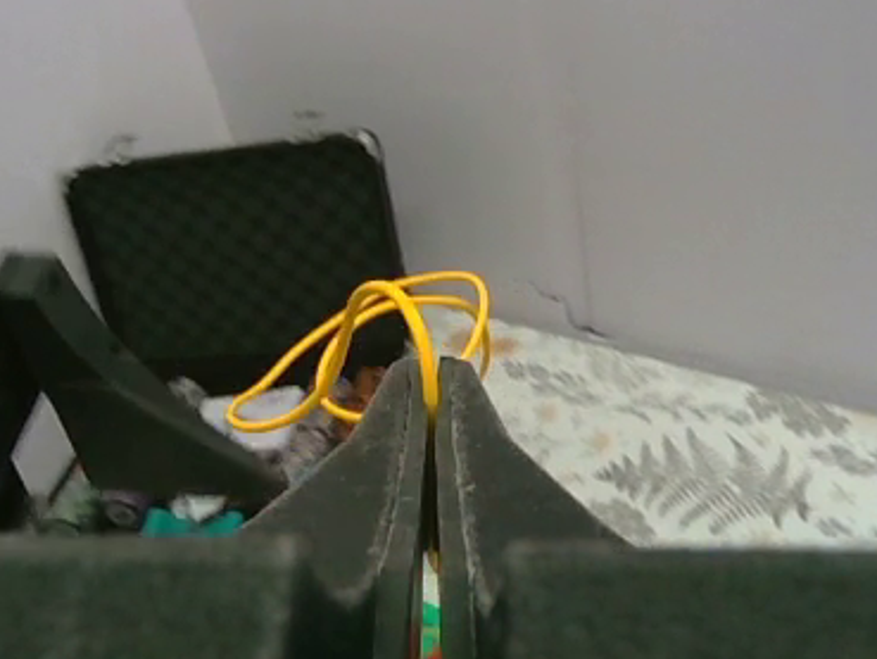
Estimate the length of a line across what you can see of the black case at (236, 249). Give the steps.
True size ≈ 21.4 cm
Edge pixels: (218, 150), (261, 376)
Apparent size = √((261 − 218)² + (376 − 150)²) = 230 px
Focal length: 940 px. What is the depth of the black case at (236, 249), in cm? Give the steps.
Depth = focal length × true size ÷ apparent size = 940 × 21.4 ÷ 230 = 87.5 cm
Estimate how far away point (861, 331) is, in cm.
70.7
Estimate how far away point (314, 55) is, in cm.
87.6
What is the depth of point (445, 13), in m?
0.767
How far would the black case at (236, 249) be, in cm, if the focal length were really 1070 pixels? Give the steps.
Depth = focal length × true size ÷ apparent size = 1070 × 21.4 ÷ 230 = 99.6 cm
